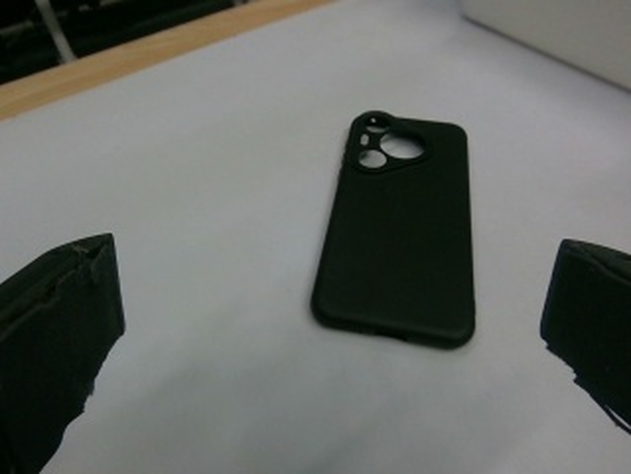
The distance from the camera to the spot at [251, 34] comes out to 0.397 meters.
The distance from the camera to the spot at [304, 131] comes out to 0.305 meters.
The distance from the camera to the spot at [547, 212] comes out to 0.258 meters.
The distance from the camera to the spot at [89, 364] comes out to 0.074 meters.
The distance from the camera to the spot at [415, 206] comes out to 0.246 meters.
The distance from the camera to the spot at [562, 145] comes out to 0.297 meters.
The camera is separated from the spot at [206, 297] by 0.218 meters.
